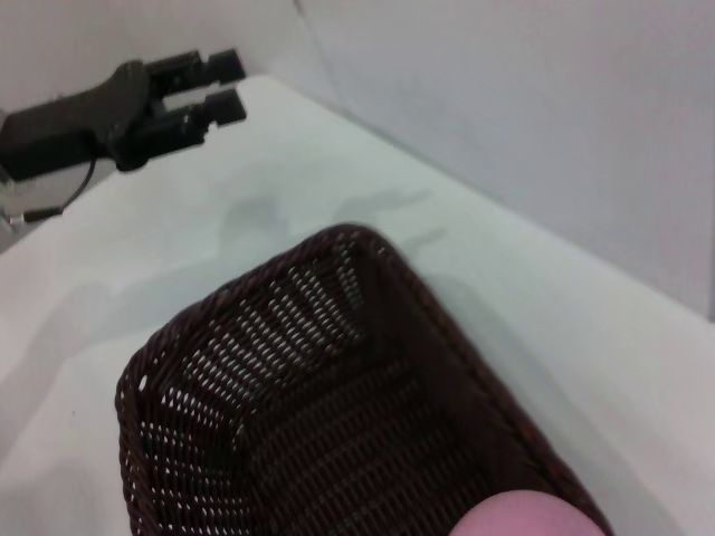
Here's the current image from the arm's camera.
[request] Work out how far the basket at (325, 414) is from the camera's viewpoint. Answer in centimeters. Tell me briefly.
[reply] The depth is 52.7 centimeters.
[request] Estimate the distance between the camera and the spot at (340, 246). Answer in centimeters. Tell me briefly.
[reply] About 50.5 centimeters.
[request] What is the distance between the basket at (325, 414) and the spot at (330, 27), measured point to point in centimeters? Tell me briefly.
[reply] approx 36.6 centimeters
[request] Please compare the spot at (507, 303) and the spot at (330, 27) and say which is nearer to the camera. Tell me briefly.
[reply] The spot at (507, 303), by the look of it.
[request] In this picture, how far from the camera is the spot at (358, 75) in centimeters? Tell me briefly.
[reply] Approximately 67.4 centimeters.
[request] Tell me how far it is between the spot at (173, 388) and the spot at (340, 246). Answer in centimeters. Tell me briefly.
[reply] Best guess: 15.8 centimeters.
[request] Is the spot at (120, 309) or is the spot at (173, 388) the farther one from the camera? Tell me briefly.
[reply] The spot at (120, 309) is more distant.
